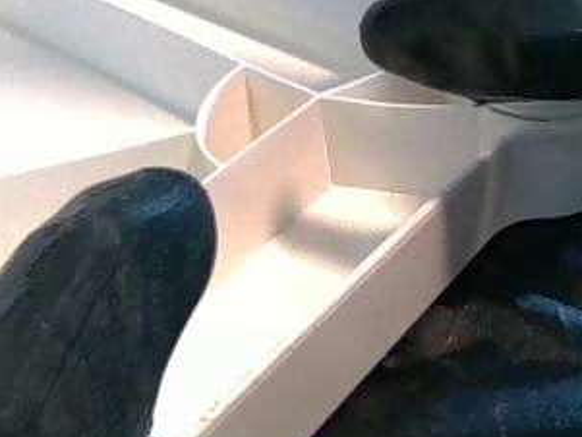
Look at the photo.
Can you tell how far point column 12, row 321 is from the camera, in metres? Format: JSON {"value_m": 0.068}
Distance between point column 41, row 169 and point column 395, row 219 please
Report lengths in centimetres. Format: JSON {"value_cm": 9.1}
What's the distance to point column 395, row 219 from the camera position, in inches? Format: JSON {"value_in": 7.9}
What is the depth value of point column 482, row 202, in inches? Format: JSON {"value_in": 7.5}
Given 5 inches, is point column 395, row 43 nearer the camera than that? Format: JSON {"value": false}
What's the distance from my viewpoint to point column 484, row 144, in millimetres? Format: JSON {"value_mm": 190}
